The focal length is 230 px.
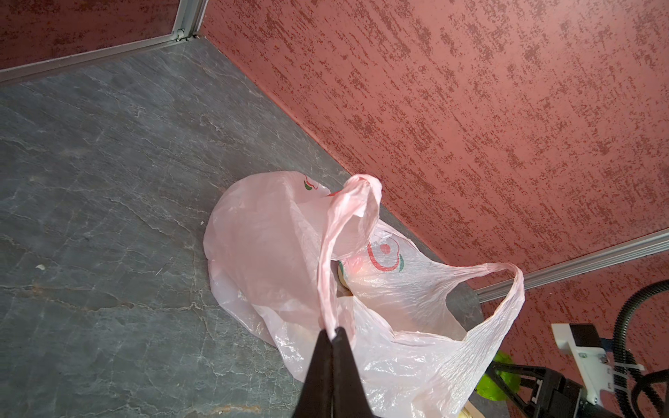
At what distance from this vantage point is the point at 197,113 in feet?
1.34

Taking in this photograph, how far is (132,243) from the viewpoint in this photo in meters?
0.26

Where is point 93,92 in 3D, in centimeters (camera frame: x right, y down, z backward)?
(-31.6, -14.3, -31.1)

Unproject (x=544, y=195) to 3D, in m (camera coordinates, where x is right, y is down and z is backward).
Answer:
(0.563, -0.029, -0.624)

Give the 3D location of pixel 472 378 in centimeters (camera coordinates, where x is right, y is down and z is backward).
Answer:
(12.6, 14.4, -21.2)

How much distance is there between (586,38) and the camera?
42.0 centimetres

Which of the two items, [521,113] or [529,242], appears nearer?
[521,113]

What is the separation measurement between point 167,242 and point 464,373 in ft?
1.12

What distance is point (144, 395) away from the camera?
0.709ft

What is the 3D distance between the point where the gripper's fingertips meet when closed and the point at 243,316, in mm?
241

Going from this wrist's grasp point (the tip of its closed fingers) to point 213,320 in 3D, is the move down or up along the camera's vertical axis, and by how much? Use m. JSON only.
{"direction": "down", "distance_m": 0.074}

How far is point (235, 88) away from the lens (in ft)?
1.67

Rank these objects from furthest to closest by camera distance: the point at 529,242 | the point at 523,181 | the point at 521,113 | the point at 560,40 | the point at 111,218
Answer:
1. the point at 529,242
2. the point at 523,181
3. the point at 521,113
4. the point at 560,40
5. the point at 111,218

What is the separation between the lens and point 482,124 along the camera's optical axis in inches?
21.40

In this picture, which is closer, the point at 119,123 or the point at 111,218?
the point at 111,218

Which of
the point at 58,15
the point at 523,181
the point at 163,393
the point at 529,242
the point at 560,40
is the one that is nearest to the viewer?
the point at 163,393

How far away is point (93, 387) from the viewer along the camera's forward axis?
7.84 inches

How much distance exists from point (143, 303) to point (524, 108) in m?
0.73

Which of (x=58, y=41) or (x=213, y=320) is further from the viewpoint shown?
(x=58, y=41)

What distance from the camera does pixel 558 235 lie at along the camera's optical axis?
0.69 metres

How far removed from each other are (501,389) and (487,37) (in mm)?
553

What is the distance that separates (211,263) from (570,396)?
0.46 metres

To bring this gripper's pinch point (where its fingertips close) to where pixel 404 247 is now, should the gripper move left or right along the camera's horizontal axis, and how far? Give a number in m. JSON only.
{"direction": "right", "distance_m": 0.096}

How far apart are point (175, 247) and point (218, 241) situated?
5.2 cm

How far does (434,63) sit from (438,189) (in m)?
0.31

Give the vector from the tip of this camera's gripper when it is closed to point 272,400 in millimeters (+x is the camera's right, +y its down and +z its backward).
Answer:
(-70, 164, -187)

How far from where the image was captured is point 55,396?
0.18 m
